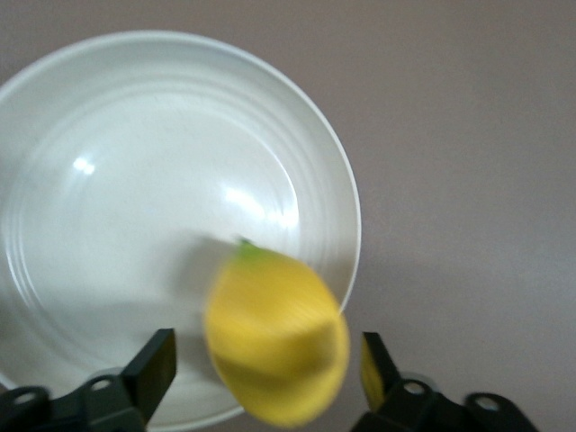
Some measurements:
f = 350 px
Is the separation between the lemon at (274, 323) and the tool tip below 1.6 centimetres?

no

